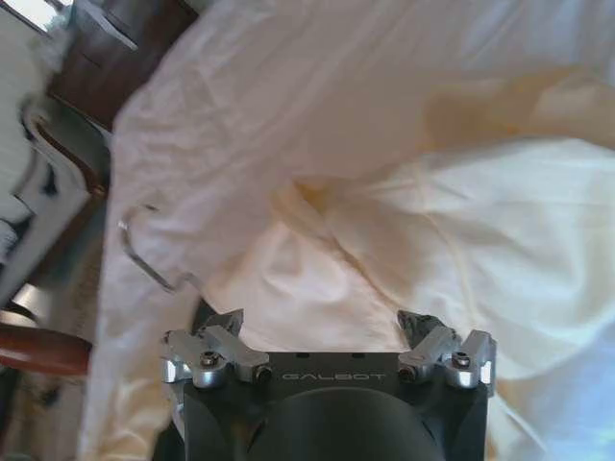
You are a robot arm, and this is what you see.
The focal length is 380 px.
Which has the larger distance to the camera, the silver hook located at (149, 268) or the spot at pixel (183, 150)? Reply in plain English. Comparing how far the silver hook located at (149, 268) and the spot at pixel (183, 150) are from the camera, the farther is the spot at pixel (183, 150).
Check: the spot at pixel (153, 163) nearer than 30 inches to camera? No.
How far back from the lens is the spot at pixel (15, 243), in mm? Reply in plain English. The spot at pixel (15, 243) has a depth from the camera of 3565 millimeters.
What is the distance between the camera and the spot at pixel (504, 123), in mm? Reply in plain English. The estimated depth of the spot at pixel (504, 123) from the camera is 360 millimeters.
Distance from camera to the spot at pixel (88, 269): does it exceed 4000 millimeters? No.
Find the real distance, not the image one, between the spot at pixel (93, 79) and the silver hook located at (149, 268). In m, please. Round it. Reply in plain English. Taking depth into account, the spot at pixel (93, 79) and the silver hook located at (149, 268) are 2.68 meters apart.
